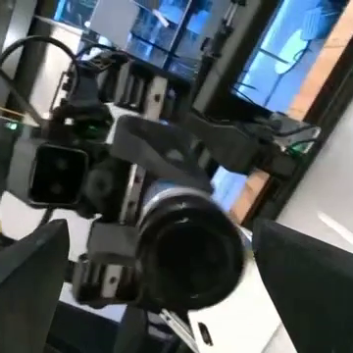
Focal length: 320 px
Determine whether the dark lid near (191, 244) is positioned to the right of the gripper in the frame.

yes

